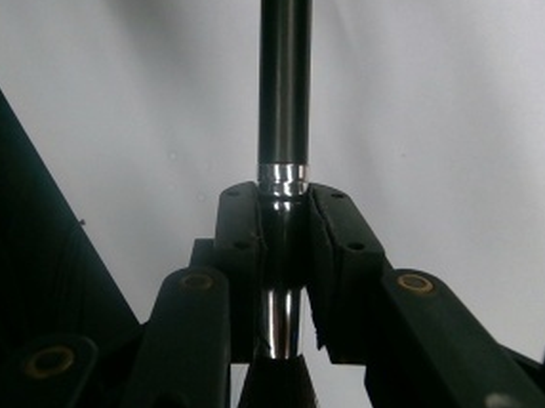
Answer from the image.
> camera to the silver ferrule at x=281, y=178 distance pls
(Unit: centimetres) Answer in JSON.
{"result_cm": 8.7}
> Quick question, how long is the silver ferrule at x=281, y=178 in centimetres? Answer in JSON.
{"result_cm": 1.1}
